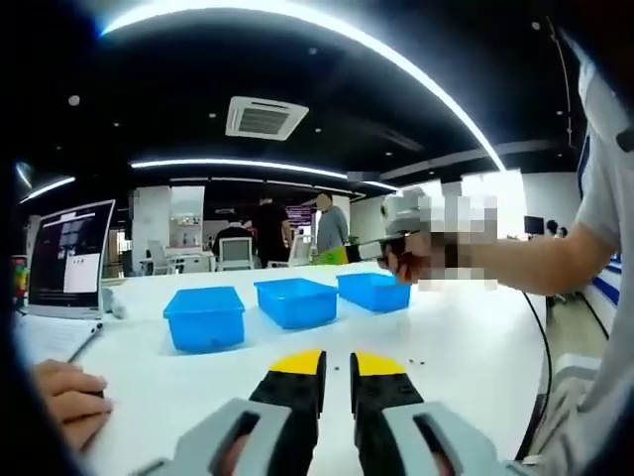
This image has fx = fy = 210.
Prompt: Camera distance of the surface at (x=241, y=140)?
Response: About 105.0 in from the camera.

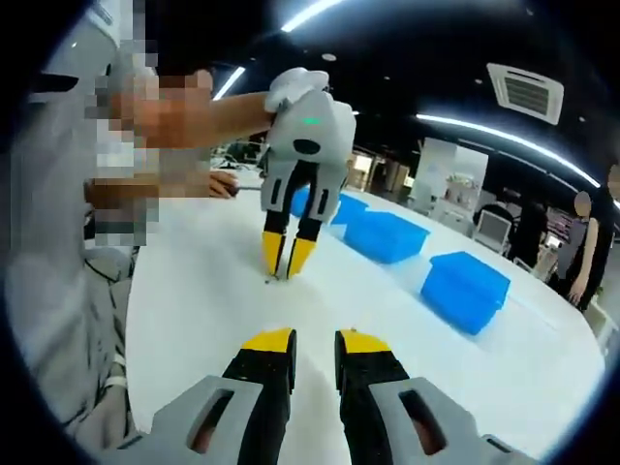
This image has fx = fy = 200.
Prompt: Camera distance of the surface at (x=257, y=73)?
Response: About 120.3 in from the camera.

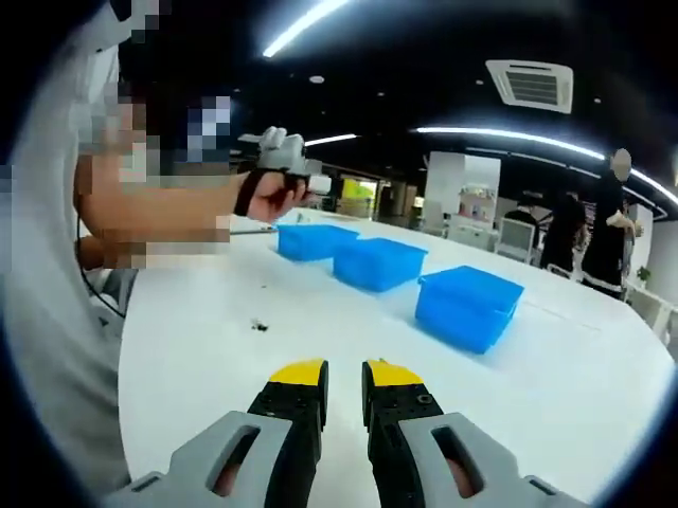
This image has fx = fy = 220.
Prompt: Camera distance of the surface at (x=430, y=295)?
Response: About 9.7 in from the camera.

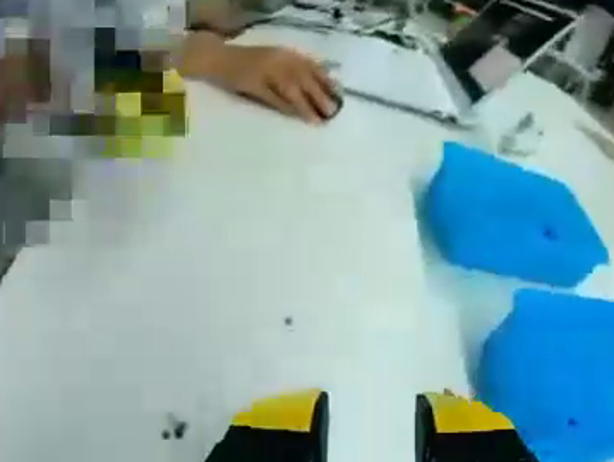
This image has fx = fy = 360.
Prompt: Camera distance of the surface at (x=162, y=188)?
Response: About 11.0 in from the camera.

